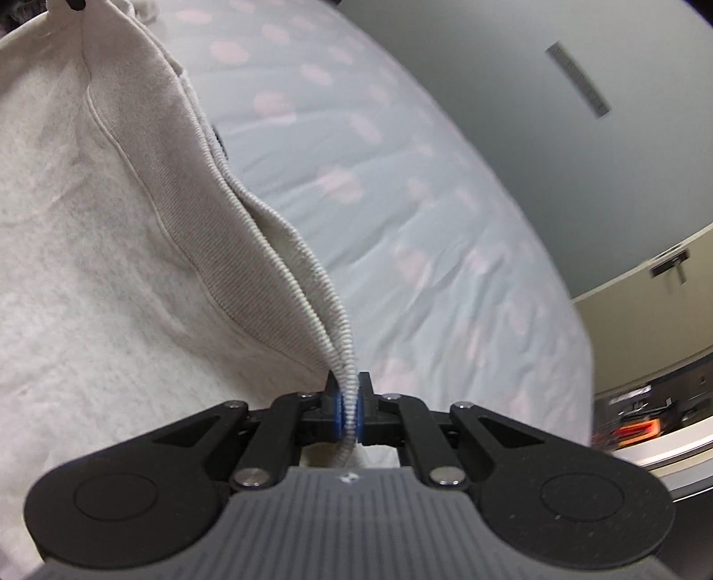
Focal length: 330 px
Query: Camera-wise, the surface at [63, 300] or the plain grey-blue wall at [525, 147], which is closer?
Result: The surface at [63, 300].
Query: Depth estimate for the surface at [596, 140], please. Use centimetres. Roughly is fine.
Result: About 114 centimetres.
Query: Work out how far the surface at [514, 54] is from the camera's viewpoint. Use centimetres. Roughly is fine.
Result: About 115 centimetres.
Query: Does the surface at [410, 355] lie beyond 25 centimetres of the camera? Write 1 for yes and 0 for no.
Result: 1
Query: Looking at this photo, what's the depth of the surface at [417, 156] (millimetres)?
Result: About 615 millimetres.
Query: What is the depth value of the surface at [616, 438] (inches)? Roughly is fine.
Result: About 83 inches.
